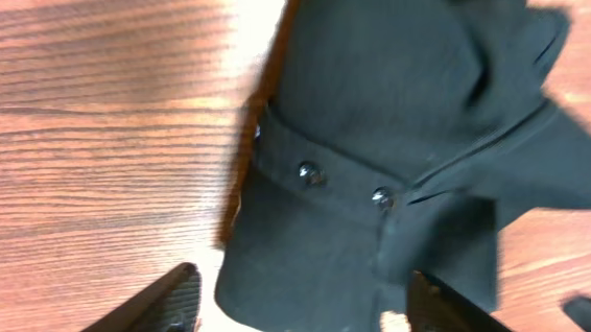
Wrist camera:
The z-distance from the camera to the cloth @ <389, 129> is 161 millimeters.
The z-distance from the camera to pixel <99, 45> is 173 millimeters.
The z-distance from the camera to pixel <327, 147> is 164 millimeters.
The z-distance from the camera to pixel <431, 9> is 154 millimeters.
